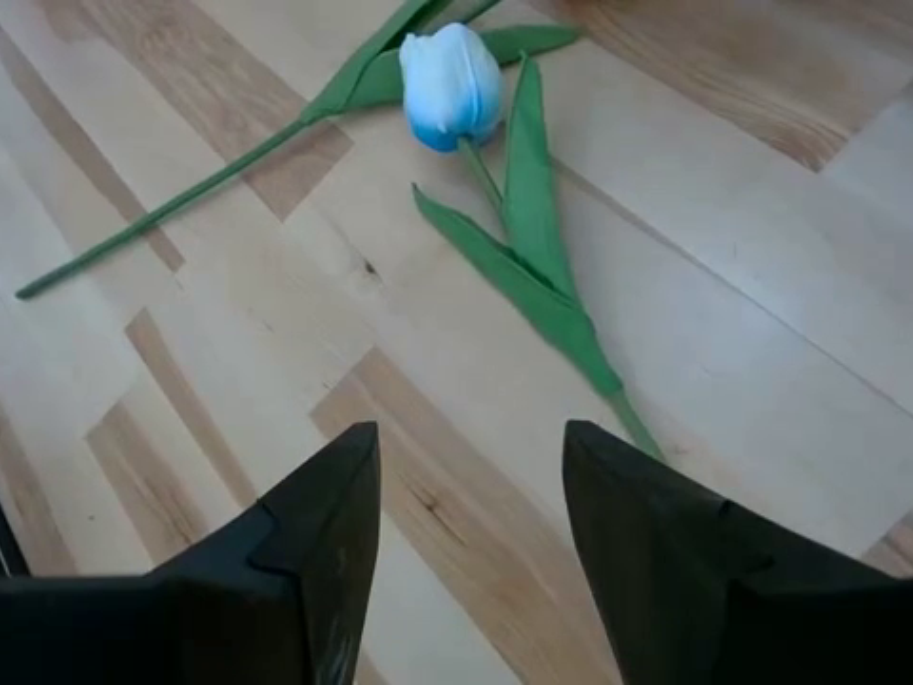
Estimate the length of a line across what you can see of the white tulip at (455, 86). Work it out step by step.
Actual span ≈ 3.7 cm
Endpoints: (402, 101), (501, 74)
Apparent span = sqrt((501 - 402)^2 + (101 - 74)^2) = 103 px
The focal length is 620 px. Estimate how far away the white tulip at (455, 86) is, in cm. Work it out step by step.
Depth = focal length * actual span / apparent span = 620 * 3.7 / 103 = 22.3 cm
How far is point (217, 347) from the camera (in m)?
0.262
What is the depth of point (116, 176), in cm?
31.5
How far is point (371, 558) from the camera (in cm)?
9.5
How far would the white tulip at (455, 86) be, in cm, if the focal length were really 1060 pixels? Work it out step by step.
Depth = focal length * actual span / apparent span = 1060 * 3.7 / 103 = 38.1 cm
